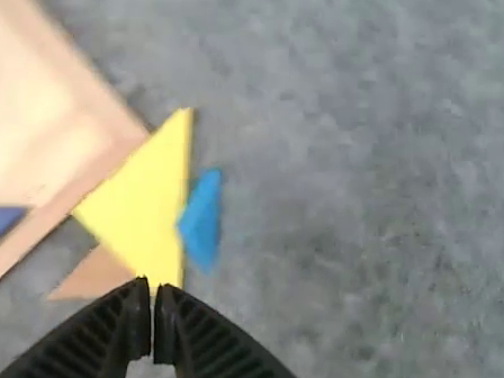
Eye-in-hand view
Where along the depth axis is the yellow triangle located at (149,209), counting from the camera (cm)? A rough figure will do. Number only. 23
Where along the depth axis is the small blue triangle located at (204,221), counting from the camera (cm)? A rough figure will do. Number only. 23
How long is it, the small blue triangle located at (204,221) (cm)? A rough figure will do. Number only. 4
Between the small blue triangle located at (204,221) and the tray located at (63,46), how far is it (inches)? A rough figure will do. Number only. 4
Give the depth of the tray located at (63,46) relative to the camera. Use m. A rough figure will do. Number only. 0.22
